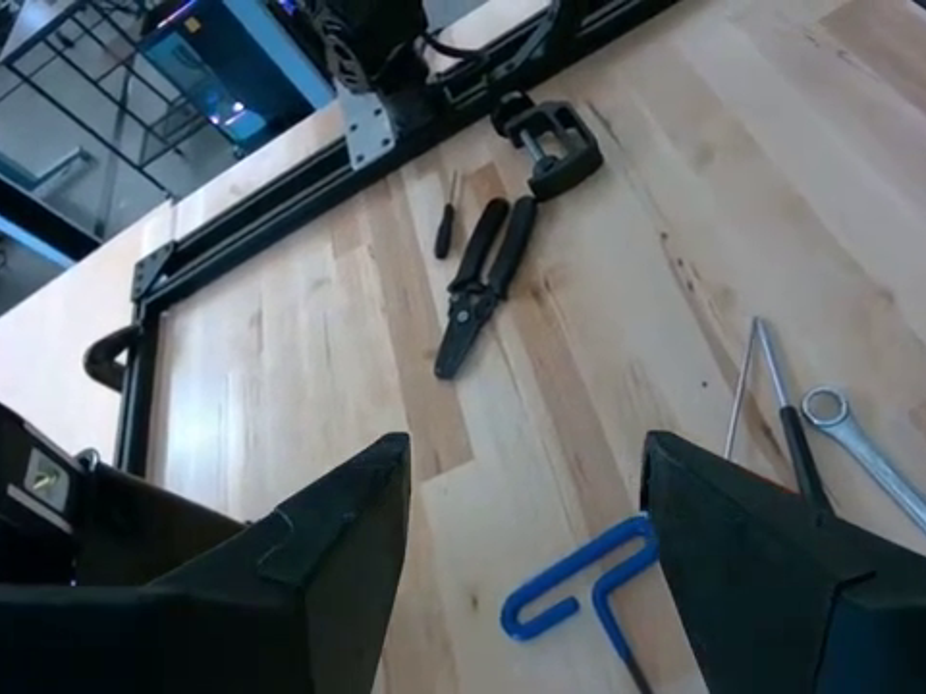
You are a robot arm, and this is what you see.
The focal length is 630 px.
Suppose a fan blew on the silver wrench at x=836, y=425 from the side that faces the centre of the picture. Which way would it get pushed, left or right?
Right
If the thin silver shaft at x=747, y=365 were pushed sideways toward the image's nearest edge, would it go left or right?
Right
